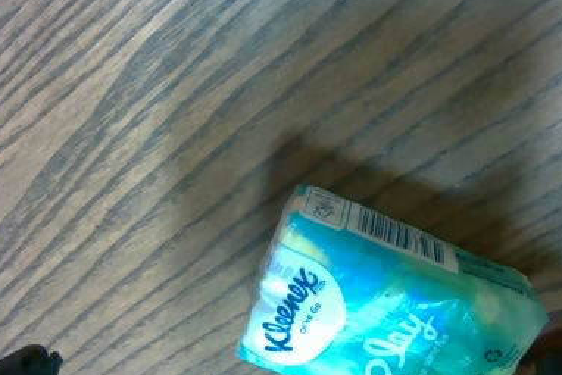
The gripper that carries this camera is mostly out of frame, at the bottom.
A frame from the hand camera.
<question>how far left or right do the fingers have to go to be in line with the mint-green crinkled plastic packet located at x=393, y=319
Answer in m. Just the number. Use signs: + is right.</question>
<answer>+0.023</answer>
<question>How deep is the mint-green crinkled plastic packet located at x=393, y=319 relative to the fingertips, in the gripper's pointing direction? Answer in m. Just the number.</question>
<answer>0.031</answer>
